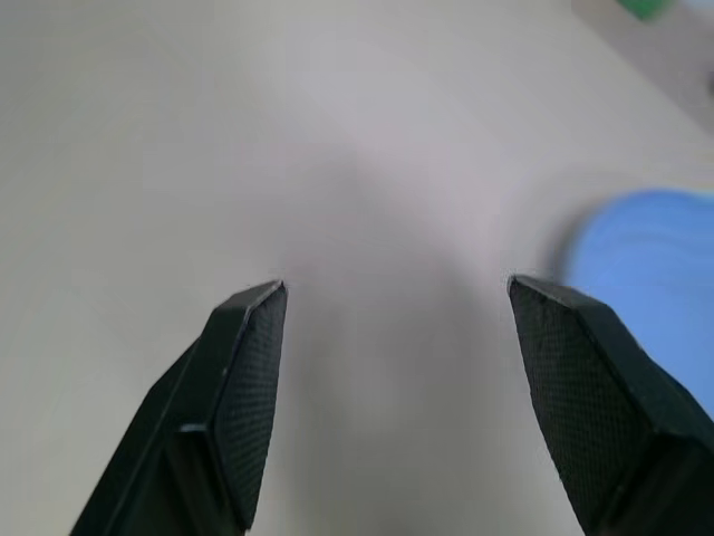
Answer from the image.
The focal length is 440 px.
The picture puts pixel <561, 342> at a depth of 8 cm.
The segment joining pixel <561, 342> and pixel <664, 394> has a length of 2 cm.
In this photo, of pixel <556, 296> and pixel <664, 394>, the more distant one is pixel <556, 296>.
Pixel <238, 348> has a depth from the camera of 7 cm.
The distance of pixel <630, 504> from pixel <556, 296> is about 3 cm.
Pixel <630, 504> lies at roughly 6 cm from the camera.
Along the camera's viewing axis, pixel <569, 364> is 7 cm out.
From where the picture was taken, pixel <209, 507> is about 6 cm away.
